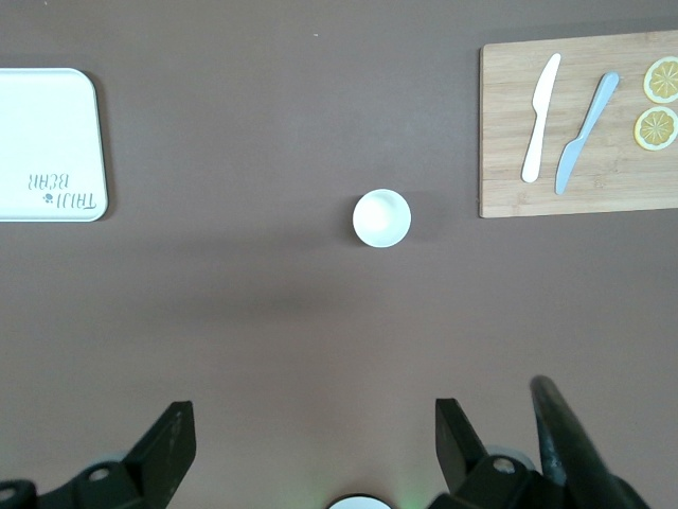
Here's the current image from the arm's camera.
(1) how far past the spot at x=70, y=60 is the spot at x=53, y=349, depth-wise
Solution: roughly 9.1 cm
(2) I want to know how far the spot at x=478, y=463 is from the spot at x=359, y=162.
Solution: roughly 53.5 cm
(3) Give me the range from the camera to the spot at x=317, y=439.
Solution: roughly 69.8 cm
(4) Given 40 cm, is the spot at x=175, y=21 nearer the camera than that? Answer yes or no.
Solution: no
